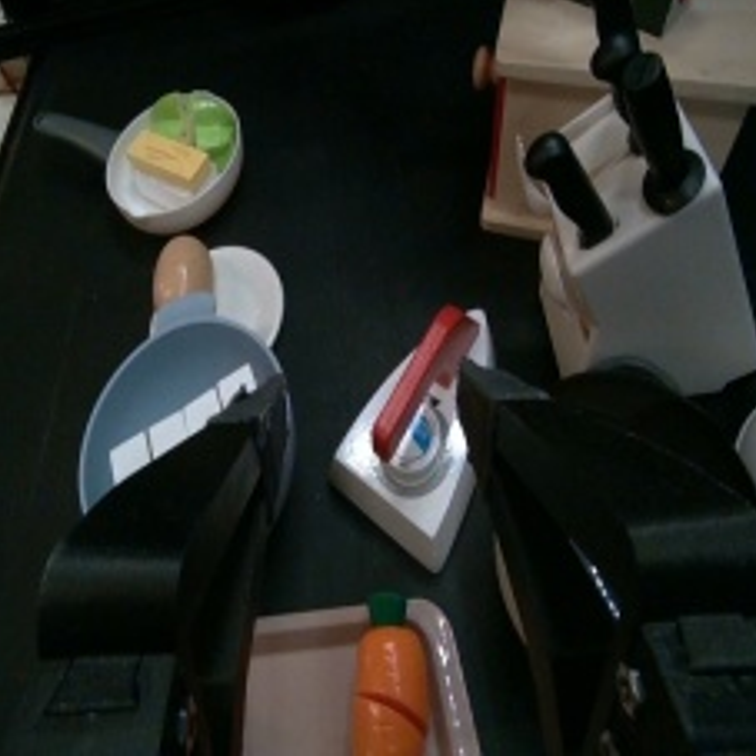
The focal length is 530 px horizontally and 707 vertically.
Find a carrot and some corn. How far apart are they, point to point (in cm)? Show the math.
Carrot: pixel (394, 687), depth: about 24.2 cm
Corn: pixel (168, 148), depth: about 47.6 cm
Offset across the image: about 31.0 cm
Depth offset = 47.6 - 24.2 = 23.4 cm
Straight-line distance = sqrt(offset across the image^2 + depth offset^2) = sqrt(31.0^2 + 23.4^2) = 38.8 cm
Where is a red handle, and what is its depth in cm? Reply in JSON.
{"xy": [417, 384], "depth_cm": 27.1}
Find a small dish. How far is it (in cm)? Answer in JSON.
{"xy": [251, 294], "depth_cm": 41.7}
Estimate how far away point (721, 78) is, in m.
0.322
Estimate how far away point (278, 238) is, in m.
0.448
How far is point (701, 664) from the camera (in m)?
0.067
